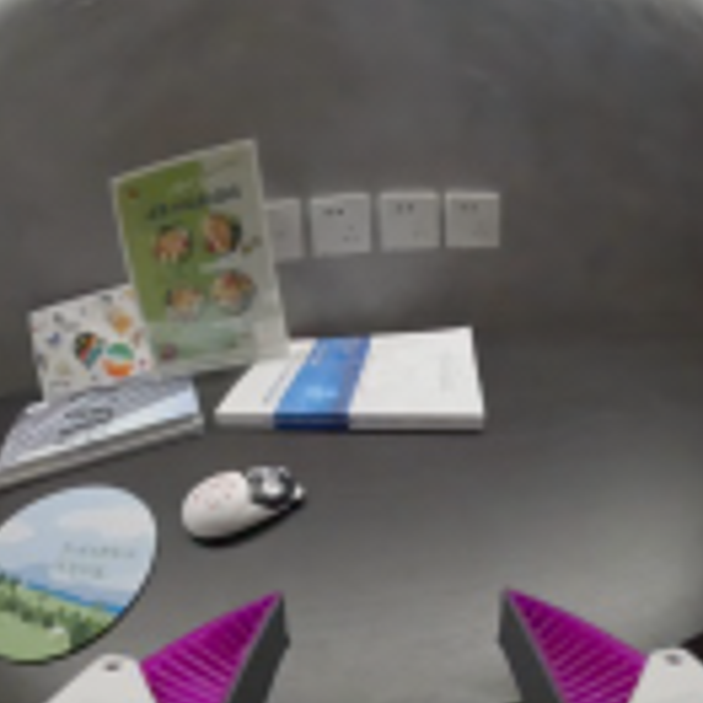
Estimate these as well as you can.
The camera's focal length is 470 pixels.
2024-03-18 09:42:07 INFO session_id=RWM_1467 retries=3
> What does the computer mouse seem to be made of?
Plastic
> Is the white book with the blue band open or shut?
Shut
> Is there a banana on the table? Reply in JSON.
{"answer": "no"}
> How far is point column 303, row 346 from where the picture was taken? (in cm) Answer in JSON.
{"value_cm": 69.2}
> Given the round mouse mat seen at column 67, row 571 and the dark tabletop seen at column 587, row 491, return the one farther from the camera. Answer in JSON.
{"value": "dark tabletop"}
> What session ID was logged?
The logged session ID is RWM_1467.
